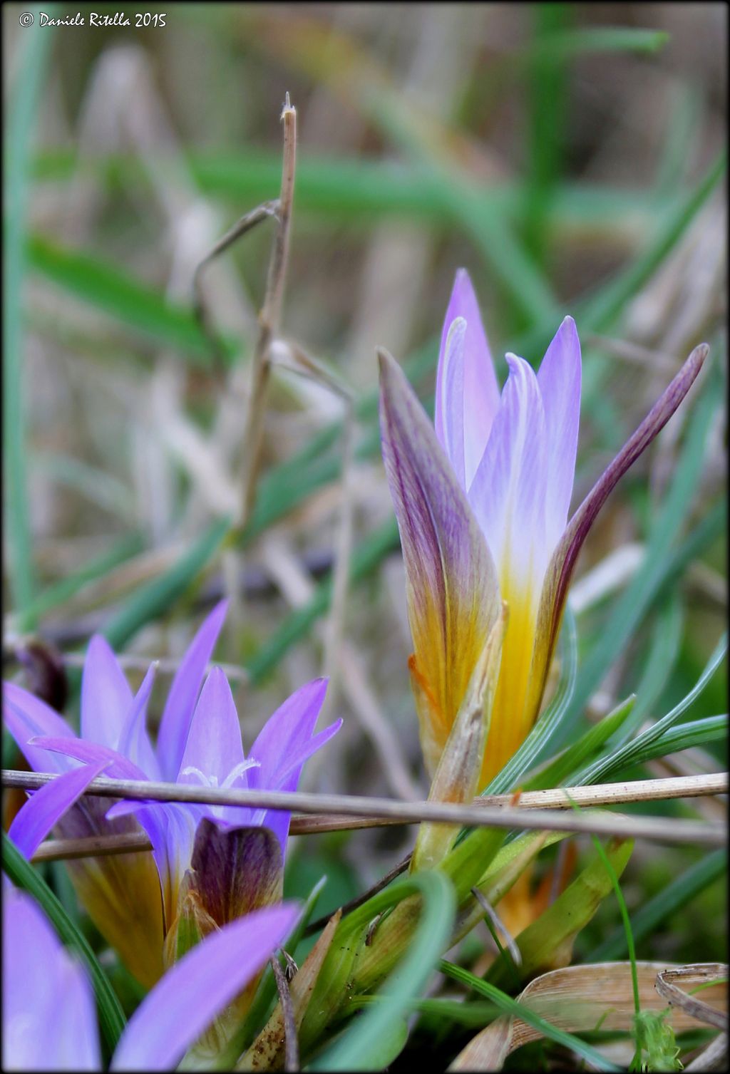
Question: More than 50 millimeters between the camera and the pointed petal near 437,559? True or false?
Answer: true

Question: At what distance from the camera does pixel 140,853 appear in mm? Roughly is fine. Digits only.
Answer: 91

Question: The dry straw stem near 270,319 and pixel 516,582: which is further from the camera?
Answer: dry straw stem near 270,319

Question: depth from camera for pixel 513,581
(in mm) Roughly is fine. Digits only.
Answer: 91

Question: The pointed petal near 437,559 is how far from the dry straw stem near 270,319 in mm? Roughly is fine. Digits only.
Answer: 34

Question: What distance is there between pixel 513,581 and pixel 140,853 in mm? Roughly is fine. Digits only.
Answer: 29

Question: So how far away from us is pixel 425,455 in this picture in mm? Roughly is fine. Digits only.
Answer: 84

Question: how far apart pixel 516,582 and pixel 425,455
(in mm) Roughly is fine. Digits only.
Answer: 12

